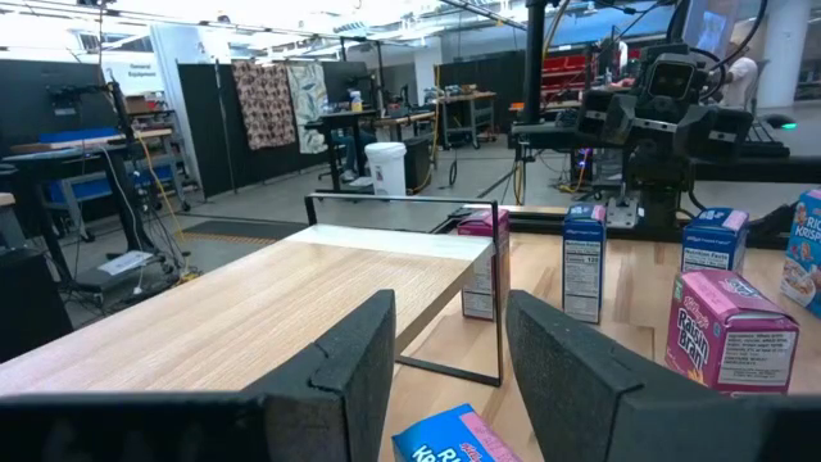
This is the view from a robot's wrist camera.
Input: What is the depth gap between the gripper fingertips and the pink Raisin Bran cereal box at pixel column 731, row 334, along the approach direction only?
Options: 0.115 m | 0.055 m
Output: 0.115 m
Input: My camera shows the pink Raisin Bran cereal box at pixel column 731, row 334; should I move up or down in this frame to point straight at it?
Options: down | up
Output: down
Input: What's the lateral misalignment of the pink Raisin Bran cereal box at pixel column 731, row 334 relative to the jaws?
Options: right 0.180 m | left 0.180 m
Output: right 0.180 m
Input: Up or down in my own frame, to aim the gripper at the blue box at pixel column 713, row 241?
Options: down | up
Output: down
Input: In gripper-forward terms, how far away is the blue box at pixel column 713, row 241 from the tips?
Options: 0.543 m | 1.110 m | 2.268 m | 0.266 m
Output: 0.266 m
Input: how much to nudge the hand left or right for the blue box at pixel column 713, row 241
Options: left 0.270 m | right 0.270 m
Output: right 0.270 m
